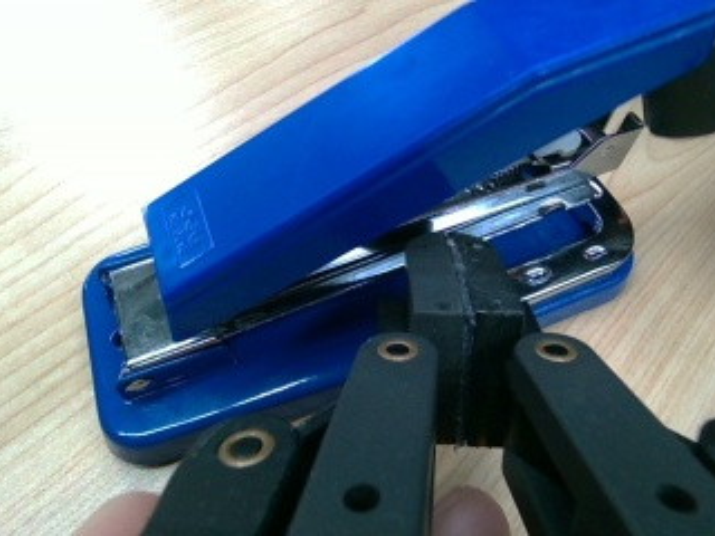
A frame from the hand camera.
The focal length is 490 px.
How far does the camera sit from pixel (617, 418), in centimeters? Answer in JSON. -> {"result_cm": 4.3}
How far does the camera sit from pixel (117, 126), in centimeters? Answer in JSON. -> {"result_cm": 15.9}
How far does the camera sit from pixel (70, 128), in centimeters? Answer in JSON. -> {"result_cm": 15.8}
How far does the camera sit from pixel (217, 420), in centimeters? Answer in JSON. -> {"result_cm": 9.8}
